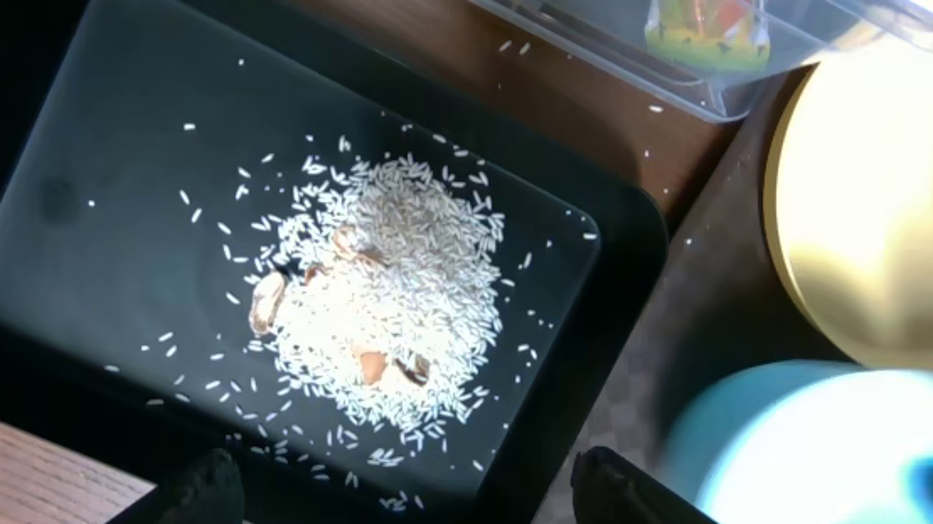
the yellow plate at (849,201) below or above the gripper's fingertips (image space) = above
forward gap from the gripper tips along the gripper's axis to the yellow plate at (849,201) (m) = 0.18
